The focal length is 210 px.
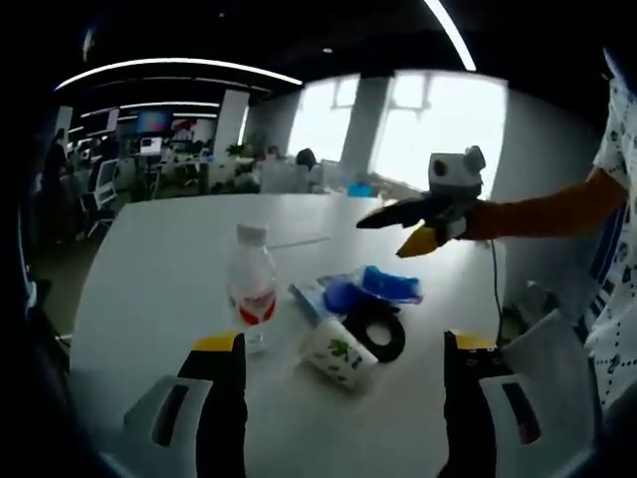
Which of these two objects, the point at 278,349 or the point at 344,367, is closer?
the point at 344,367

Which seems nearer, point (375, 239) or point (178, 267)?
point (178, 267)

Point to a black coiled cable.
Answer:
(376, 334)

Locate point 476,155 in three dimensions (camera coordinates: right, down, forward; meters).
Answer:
(0.189, -0.123, 0.227)

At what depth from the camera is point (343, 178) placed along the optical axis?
2167 mm

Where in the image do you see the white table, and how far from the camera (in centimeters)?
(159, 269), 32.7 centimeters

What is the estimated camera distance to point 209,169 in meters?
2.383

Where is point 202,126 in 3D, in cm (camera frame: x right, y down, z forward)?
(-375.4, -324.9, 422.4)

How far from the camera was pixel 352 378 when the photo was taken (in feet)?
0.680

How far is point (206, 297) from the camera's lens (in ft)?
1.025

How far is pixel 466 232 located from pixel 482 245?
1182 millimetres

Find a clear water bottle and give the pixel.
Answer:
[251, 289]

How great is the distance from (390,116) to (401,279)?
9.674ft

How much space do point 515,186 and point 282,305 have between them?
2.523 metres

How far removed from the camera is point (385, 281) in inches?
16.29

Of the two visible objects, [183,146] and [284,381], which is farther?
[183,146]

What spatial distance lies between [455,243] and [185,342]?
3.910ft

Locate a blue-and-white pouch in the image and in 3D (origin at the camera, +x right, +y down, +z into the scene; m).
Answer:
(373, 287), at (0.067, 0.081, 0.396)

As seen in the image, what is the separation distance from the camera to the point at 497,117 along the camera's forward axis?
160.5cm

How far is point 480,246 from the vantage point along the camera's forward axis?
3.736 ft

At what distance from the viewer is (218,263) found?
0.416 m
